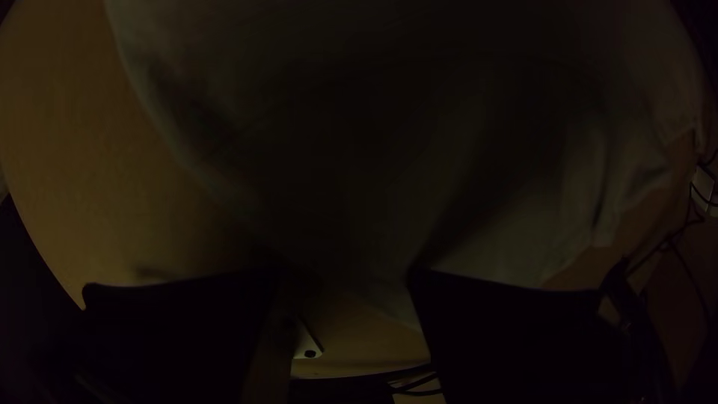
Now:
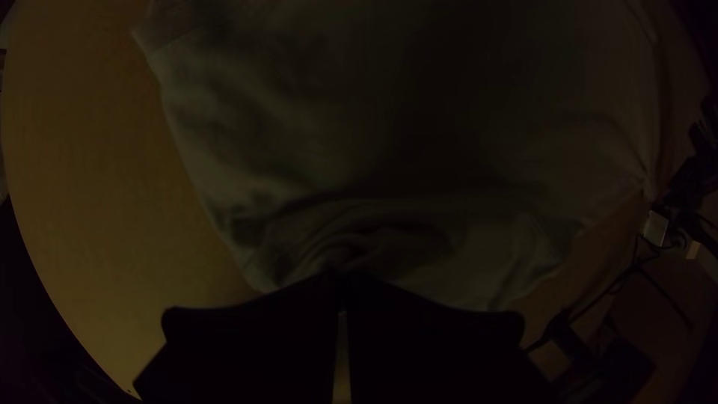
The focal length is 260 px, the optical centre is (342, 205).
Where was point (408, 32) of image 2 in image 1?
out of view
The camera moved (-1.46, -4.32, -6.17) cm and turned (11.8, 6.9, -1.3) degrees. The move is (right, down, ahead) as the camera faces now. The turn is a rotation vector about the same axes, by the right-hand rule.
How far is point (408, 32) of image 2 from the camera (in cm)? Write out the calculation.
Match in image 1: out of view, so can't triangulate
Estimated depth ≈ 9.3 cm
